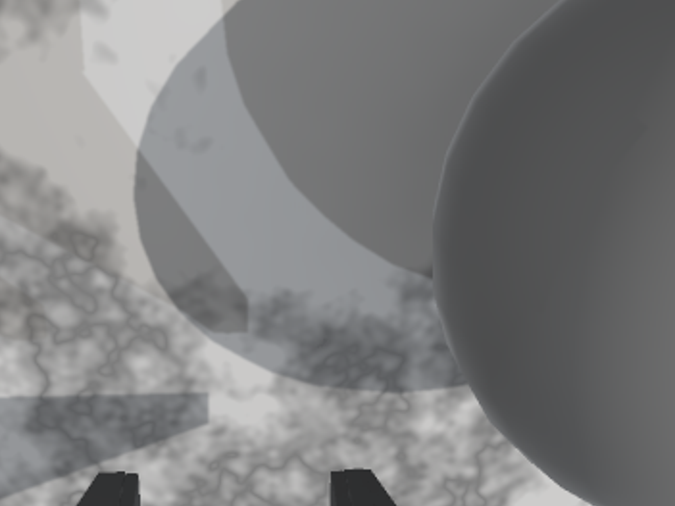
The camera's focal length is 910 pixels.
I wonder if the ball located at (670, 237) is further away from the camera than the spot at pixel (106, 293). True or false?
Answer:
False
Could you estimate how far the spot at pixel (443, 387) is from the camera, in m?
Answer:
Approx. 0.149 m
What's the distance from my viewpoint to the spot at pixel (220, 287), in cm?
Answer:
Approx. 13.7 cm
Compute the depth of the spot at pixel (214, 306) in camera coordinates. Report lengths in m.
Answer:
Approx. 0.138 m
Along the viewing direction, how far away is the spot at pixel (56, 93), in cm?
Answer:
Approx. 12.3 cm
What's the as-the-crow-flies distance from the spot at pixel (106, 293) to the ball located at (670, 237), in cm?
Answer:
Approx. 8.4 cm
